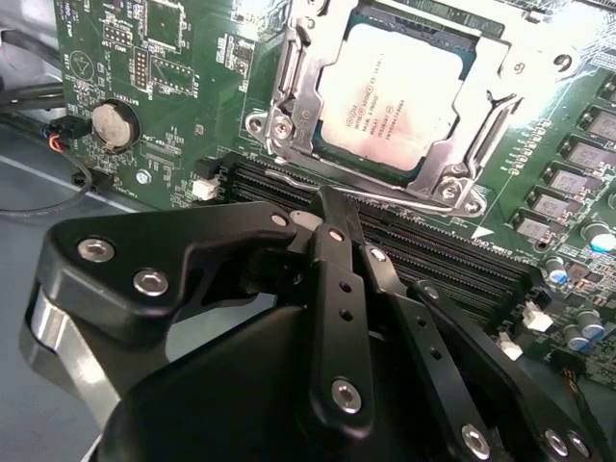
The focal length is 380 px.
3D distance between the green motherboard at x=193, y=58 and the metal-framed socket at x=290, y=107: 4.5 centimetres.
the metal-framed socket at x=290, y=107 depth: 14.7 centimetres.
d(point x=446, y=140, the cpu at x=390, y=101): 2.4 centimetres.
the green motherboard at x=193, y=58 camera depth: 15.3 centimetres.
